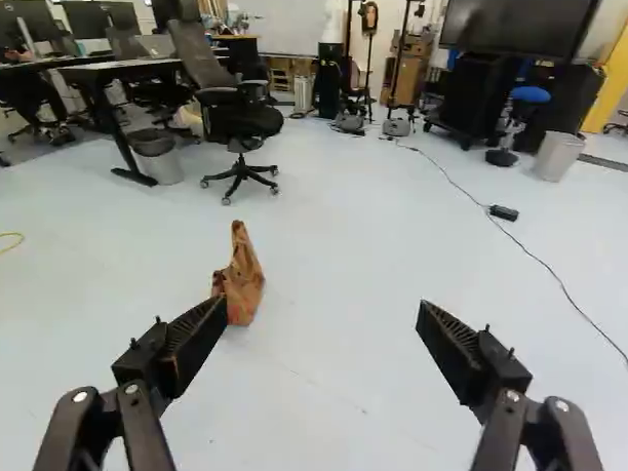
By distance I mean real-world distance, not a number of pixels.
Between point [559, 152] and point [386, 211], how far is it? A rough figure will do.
1.8 m
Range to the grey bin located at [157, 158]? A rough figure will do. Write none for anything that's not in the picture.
2.1 m
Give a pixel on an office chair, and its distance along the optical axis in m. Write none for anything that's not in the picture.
[239, 120], 1.7 m
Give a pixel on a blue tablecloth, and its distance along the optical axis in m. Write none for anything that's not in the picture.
none
